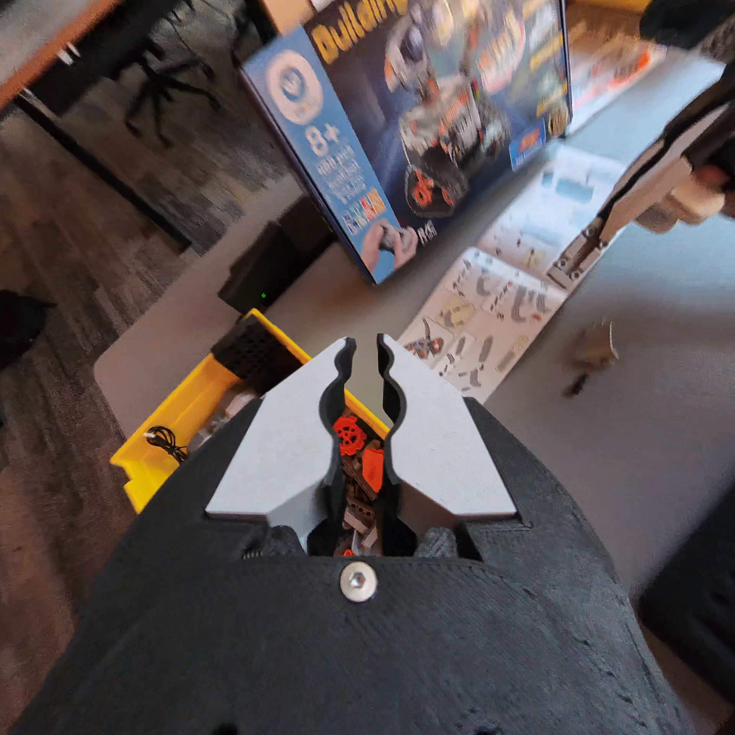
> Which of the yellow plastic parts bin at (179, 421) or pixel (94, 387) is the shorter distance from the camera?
The yellow plastic parts bin at (179, 421).
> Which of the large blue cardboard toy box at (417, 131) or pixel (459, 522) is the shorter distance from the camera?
Pixel (459, 522).
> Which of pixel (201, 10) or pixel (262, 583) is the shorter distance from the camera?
Pixel (262, 583).
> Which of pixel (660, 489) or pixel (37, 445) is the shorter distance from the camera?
Pixel (660, 489).
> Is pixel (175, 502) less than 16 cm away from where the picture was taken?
Yep.
